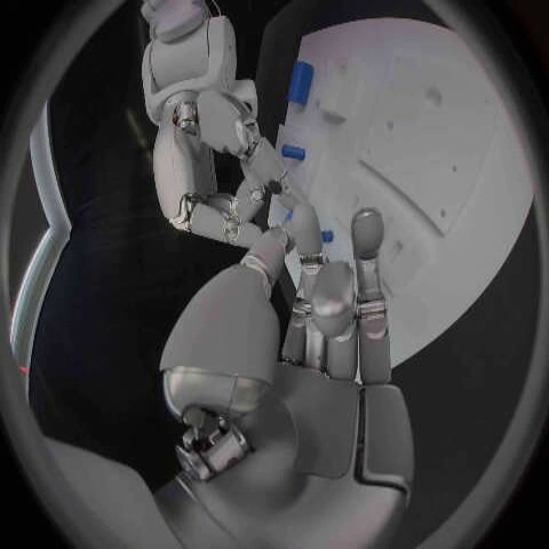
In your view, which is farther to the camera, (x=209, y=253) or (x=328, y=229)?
(x=209, y=253)

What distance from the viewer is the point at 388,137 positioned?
10.2 cm

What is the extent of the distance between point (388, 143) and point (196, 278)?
0.923 meters

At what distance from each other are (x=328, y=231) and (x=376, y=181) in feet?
0.278

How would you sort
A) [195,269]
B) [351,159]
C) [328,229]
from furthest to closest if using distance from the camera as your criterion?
[195,269] → [328,229] → [351,159]

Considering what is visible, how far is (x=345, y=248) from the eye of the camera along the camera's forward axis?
0.189 metres

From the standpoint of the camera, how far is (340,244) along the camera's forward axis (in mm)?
198

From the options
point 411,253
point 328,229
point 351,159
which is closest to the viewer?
point 411,253

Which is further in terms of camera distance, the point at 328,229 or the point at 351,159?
the point at 328,229

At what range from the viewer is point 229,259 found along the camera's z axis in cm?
91.6

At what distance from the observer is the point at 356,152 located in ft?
0.479

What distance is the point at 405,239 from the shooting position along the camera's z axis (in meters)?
0.110

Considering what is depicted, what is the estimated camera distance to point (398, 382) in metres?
0.132

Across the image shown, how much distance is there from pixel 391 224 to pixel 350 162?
83mm

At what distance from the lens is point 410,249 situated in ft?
0.353

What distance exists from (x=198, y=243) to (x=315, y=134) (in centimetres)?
91.5

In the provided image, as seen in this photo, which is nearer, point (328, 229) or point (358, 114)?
point (358, 114)

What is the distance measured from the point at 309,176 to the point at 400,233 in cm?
15.9

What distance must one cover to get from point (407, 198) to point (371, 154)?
5.5cm

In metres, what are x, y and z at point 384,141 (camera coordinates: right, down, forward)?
(0.105, -0.105, 0.106)

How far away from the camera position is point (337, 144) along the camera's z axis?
16.8 cm

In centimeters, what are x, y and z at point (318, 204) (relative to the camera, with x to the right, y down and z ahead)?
(6.4, -8.9, 22.5)

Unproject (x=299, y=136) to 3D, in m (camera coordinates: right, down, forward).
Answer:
(0.040, -0.203, 0.237)
